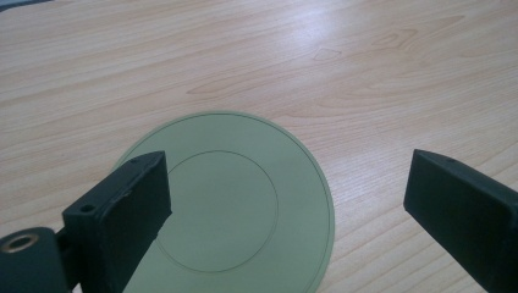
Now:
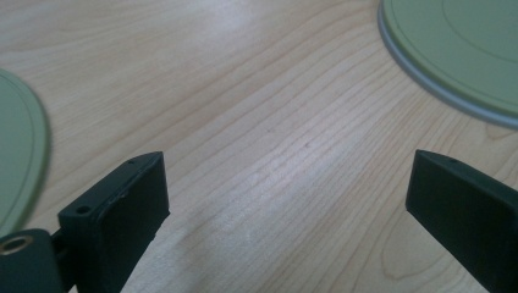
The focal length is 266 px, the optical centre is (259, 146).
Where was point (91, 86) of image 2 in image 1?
[350, 161]
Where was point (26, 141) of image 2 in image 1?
[321, 199]
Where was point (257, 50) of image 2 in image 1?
[476, 161]
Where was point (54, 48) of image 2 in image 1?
[316, 119]
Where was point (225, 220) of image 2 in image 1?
out of view
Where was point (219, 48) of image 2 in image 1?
[444, 151]
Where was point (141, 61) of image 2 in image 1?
[384, 148]
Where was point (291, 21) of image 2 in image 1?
[501, 140]
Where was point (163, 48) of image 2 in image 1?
[399, 140]
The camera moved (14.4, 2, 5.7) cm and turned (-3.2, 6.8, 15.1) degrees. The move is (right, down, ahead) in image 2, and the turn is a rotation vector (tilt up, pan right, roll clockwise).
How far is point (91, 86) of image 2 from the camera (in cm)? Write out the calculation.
In image 1: (350, 161)
Lens distortion: small
Corrected for the turn = (350, 161) rotated by (3.2, -6.8, -15.1) degrees = (315, 127)
Parallax in x = 315 − 91 = 224 px
Pixels from centre = 315 − 259 = 56 px
Depth = (focal length × move right − pixels from centre × move ahead) ÷ parallax = (266 × 14.4 − 56 × 5.7) ÷ 224 = (3830.4 − 319.2) ÷ 224 = 3511.2 ÷ 224 = 15.7 cm
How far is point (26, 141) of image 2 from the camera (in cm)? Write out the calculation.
In image 1: (321, 199)
Lens distortion: small
Corrected for the turn = (321, 199) rotated by (3.2, -6.8, -15.1) degrees = (298, 170)
Parallax in x = 298 − 26 = 272 px
Pixels from centre = 298 − 259 = 39 px
Depth = (focal length × move right − pixels from centre × move ahead) ÷ parallax = (266 × 14.4 − 39 × 5.7) ÷ 272 = (3830.4 − 222.3) ÷ 272 = 3608.1 ÷ 272 = 13.3 cm
